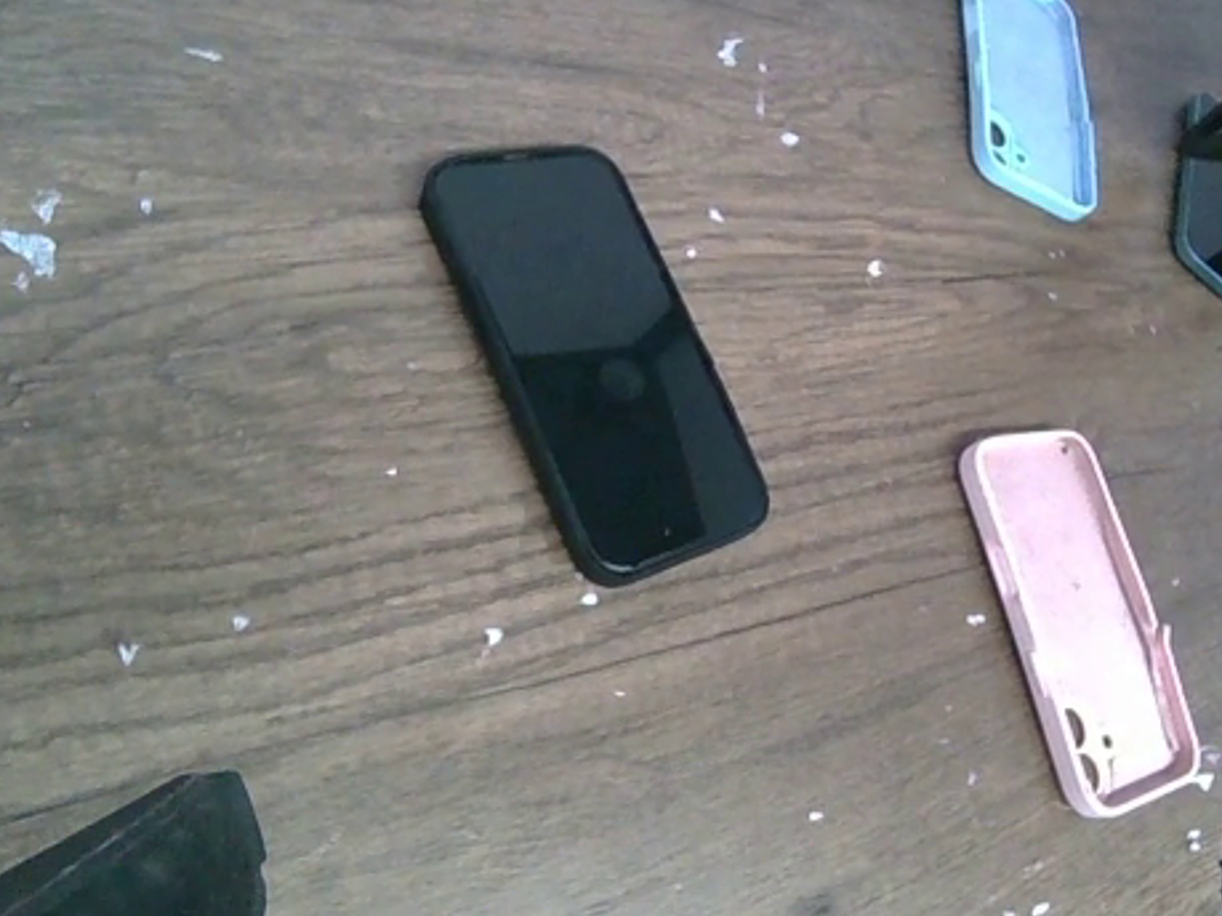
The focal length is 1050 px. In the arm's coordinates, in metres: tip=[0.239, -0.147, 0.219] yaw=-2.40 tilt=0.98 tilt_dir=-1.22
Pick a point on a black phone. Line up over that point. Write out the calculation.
Black phone: pixel (592, 363)
Where the gripper would land: (336, 900)
Gap right in the image ~ 0.055 m
Gap up in the image ~ 0.164 m
Image right, in the arm's axes = (cos(yaw), sin(yaw)) = (cos(-2.40), sin(-2.40)) = (-0.737, -0.675)
Image up, in the arm's axes = (-sin(yaw), cos(yaw)) = (0.675, -0.737)
Move = gap right * image right + gap up * image up = 0.055 * (-0.737, -0.675) + 0.164 * (0.675, -0.737) = (0.070, -0.158) m
Target = tip + move = (0.239, -0.147) + (0.070, -0.158) = (0.309, -0.305) m
Length of the move = sqrt(0.070**2 + (-0.158)**2) = 0.173 m
Lined up to begin with (within 0.02 m)? 0.173 >= 0.02, so no
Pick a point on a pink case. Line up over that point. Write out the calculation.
Pink case: pixel (1084, 616)
Where the gripper would land: (336, 900)
Gap right in the image ~ 0.280 m
Gap up in the image ~ 0.111 m
Image right, in the arm's axes = (cos(yaw), sin(yaw)) = (cos(-2.40), sin(-2.40)) = (-0.737, -0.675)
Image up, in the arm's axes = (-sin(yaw), cos(yaw)) = (0.675, -0.737)
Move = gap right * image right + gap up * image up = 0.280 * (-0.737, -0.675) + 0.111 * (0.675, -0.737) = (-0.131, -0.271) m
Target = tip + move = (0.239, -0.147) + (-0.131, -0.271) = (0.108, -0.418) m
Length of the move = sqrt((-0.131)**2 + (-0.271)**2) = 0.301 m
Lined up to begin with (within 0.02 m)? 0.301 >= 0.02, so no
